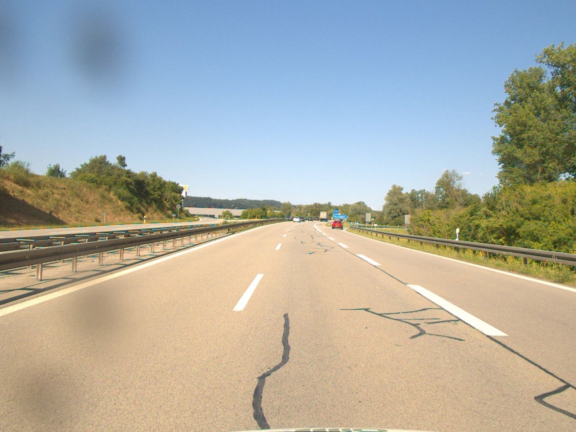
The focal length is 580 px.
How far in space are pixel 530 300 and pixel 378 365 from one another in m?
6.44

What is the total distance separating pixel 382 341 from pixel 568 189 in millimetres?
40651

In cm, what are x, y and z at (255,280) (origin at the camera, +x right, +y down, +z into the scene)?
(-78, 149, 1395)

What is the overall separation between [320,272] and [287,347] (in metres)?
9.59

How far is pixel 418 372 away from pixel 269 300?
5.16 meters

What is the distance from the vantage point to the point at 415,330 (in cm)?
792

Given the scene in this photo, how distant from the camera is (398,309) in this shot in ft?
32.3

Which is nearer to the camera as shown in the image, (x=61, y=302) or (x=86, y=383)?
(x=86, y=383)

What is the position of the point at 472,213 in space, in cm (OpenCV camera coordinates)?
(1687, -21, 5241)

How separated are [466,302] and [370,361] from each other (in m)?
5.09

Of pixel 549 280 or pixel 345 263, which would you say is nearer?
pixel 549 280

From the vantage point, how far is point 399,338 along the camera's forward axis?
7.51m

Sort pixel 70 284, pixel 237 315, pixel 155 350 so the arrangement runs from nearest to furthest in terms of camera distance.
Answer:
pixel 155 350 → pixel 237 315 → pixel 70 284

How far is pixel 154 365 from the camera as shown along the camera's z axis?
599 cm

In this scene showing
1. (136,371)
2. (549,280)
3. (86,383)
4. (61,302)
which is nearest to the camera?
(86,383)

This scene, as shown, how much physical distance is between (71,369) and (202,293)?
5.76 meters

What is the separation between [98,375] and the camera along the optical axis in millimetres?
5592

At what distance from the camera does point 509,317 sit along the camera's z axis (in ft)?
30.2

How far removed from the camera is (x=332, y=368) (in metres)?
5.96

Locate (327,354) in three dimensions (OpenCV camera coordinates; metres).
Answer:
(0.46, 1.50, 6.63)

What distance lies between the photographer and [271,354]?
6644 millimetres

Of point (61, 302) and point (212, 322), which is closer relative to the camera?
point (212, 322)

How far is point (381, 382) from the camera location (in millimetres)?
5432
